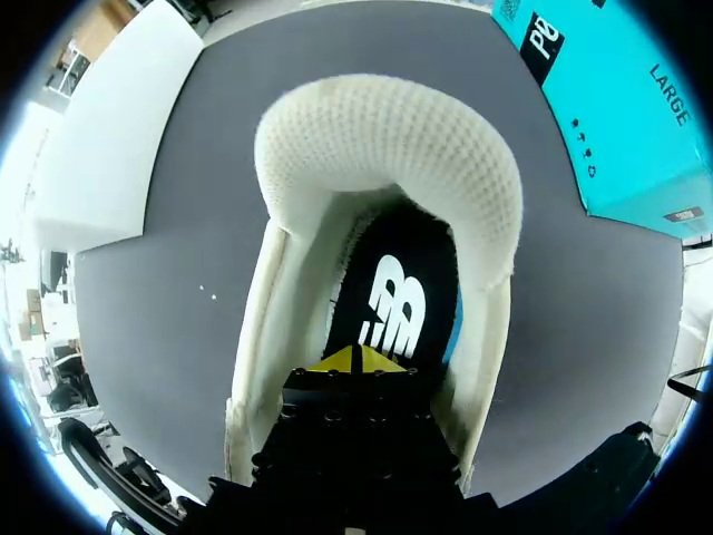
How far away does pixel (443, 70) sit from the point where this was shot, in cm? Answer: 13.9 cm.
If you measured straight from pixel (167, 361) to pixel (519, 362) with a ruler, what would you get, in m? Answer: 0.298 m.
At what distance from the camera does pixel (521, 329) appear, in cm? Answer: 12.5 cm.
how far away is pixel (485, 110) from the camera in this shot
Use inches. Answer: 5.3 in.
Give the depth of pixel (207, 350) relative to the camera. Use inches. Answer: 5.9 in.
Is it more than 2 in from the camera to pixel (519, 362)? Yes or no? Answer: Yes.
